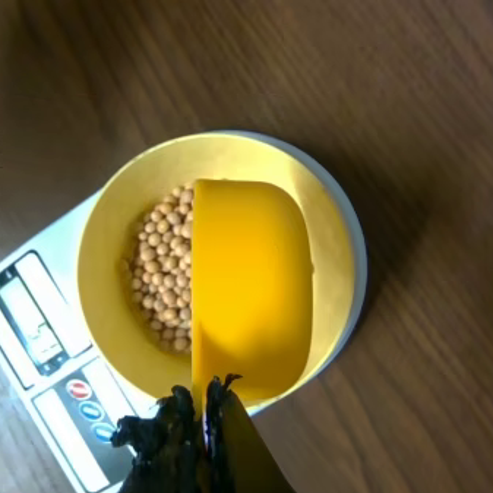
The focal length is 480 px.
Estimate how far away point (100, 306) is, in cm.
21.7
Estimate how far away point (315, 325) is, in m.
0.200
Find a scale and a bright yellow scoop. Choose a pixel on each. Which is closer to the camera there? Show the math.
Scale: pixel (22, 299), depth ≈ 28.1 cm
Bright yellow scoop: pixel (253, 293), depth ≈ 11.0 cm
Compare the depths: 11.0 < 28.1
Answer: bright yellow scoop
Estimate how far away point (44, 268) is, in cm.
27.7
